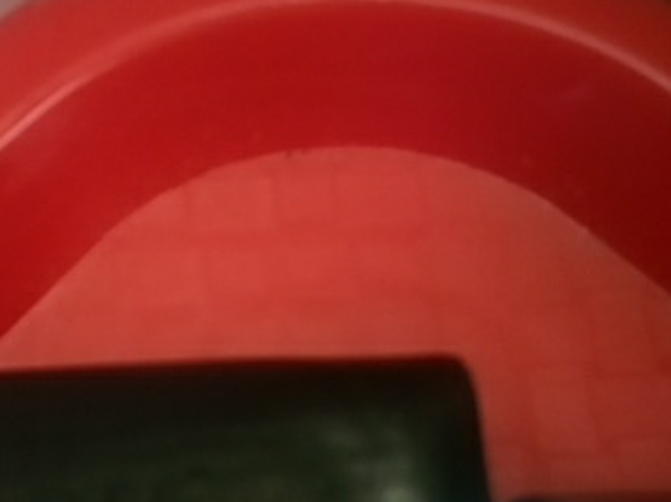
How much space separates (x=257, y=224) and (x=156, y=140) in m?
0.014

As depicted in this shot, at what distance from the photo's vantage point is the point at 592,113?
7.7cm

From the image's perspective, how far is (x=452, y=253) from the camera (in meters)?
0.081

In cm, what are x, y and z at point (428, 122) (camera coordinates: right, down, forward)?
(1.0, -1.4, 8.2)

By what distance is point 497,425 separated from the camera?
0.075 metres

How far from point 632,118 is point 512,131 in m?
0.011

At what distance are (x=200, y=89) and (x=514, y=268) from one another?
3.8 cm

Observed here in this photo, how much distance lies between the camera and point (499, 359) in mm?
77

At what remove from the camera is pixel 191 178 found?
3.10 inches

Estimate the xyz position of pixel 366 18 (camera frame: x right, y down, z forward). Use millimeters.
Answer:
(3, -22, 73)

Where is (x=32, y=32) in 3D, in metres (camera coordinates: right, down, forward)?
(-0.027, -0.020, 0.064)

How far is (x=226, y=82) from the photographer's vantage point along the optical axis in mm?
73

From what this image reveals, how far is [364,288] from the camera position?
78mm

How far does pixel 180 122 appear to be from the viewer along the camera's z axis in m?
0.073

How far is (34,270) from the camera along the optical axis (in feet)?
0.225

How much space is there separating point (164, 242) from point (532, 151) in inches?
1.56

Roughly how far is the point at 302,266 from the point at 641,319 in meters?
0.036
